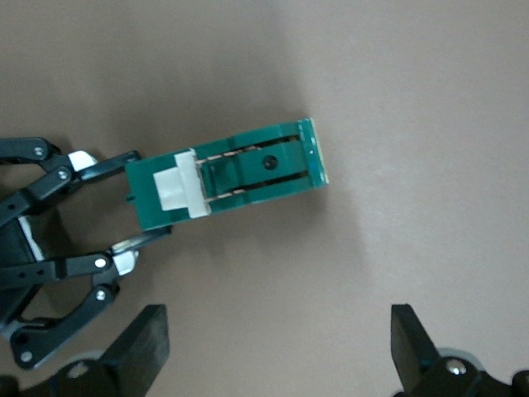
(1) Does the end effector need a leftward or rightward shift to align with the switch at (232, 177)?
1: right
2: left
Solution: 2
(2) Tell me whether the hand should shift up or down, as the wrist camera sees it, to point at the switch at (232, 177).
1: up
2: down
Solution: 1
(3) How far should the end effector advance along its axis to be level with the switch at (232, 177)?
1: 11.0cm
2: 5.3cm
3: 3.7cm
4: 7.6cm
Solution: 4
